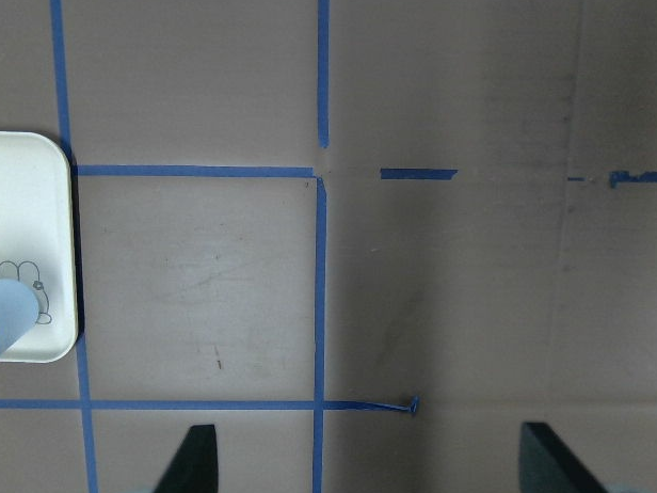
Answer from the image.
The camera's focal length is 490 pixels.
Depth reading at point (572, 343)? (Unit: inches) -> Roughly 19.9 inches from the viewpoint.
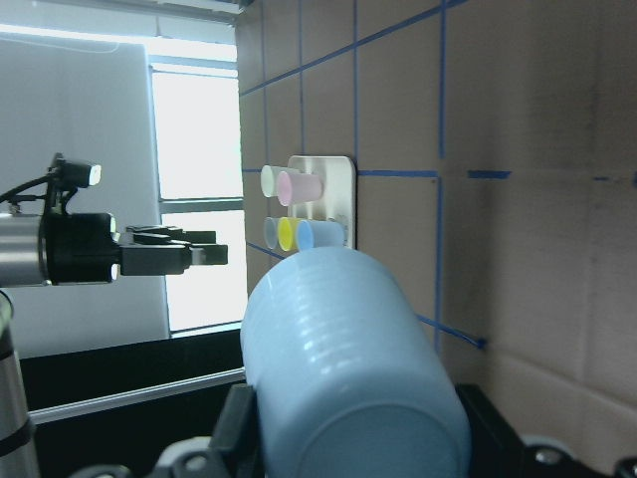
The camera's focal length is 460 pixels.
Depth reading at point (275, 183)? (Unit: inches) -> Roughly 42.8 inches from the viewpoint.
